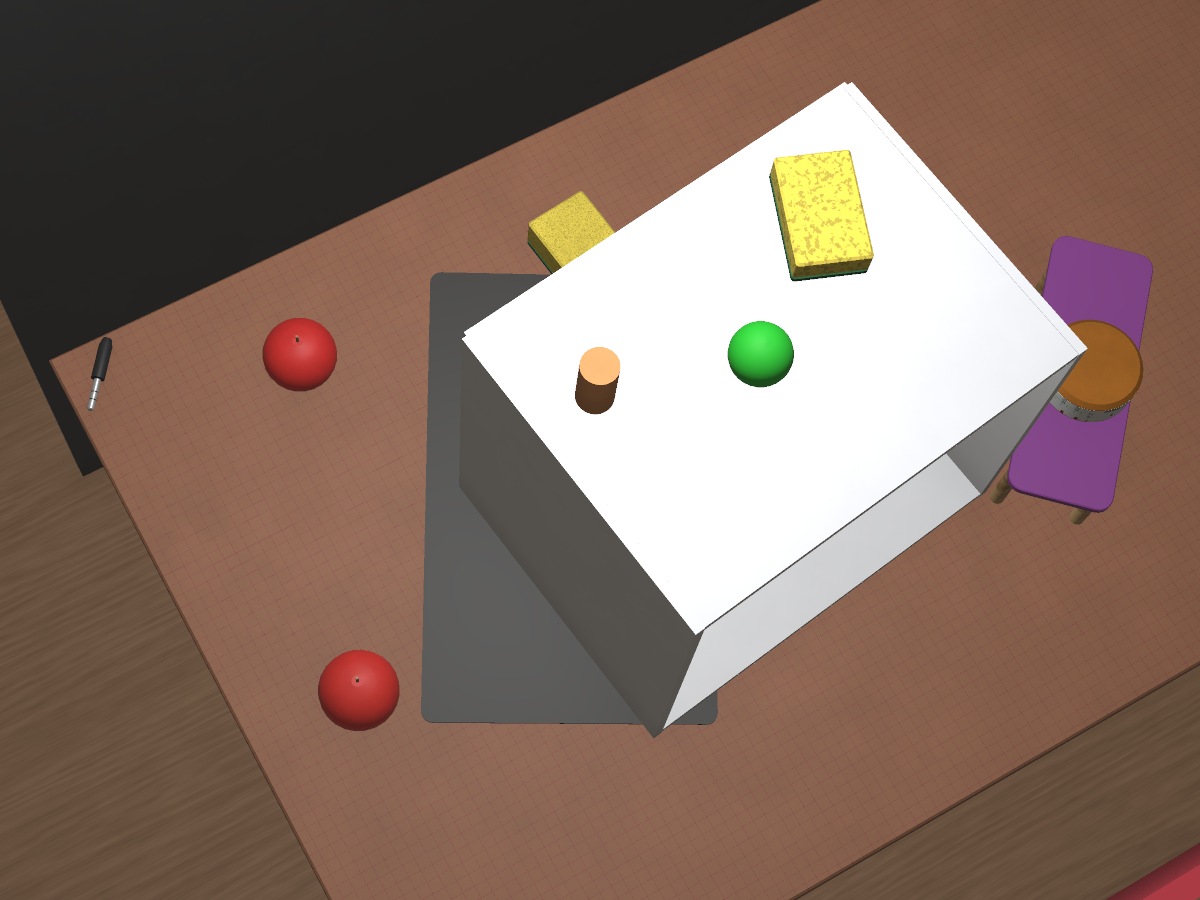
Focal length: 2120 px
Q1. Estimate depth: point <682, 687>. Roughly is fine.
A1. Maybe 1.8 metres.

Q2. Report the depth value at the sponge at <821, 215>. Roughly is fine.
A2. 1.6 metres from the camera.

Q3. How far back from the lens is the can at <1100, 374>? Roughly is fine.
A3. 1.8 metres from the camera.

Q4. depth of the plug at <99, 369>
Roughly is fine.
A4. It's roughly 1.9 metres from the lens.

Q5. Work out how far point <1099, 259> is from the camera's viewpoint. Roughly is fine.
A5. Around 1.9 metres.

